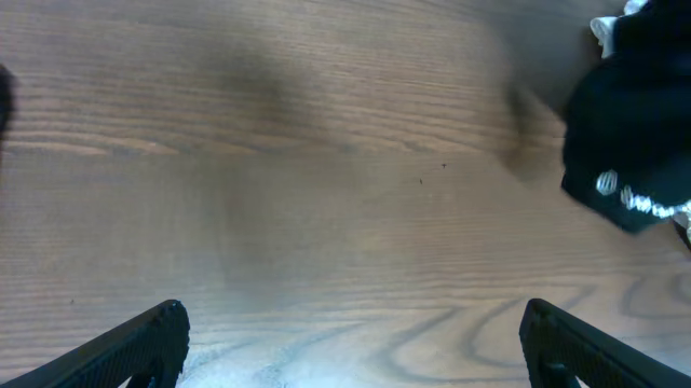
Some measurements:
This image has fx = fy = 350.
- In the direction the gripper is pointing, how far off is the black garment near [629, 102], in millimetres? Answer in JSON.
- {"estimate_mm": 229}
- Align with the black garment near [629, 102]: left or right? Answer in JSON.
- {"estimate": "right"}
